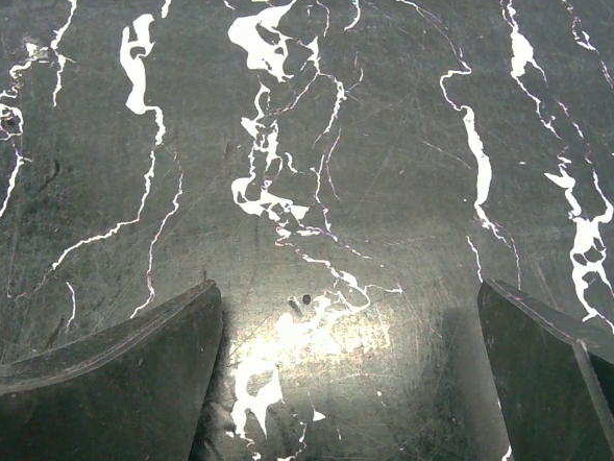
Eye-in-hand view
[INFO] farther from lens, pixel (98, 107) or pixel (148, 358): Pixel (98, 107)
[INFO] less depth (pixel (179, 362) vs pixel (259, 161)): Pixel (179, 362)
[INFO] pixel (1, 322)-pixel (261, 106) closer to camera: Pixel (1, 322)
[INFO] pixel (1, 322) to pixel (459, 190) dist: 0.173 metres
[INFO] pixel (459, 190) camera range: 0.184 metres
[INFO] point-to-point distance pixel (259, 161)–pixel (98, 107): 0.069 metres
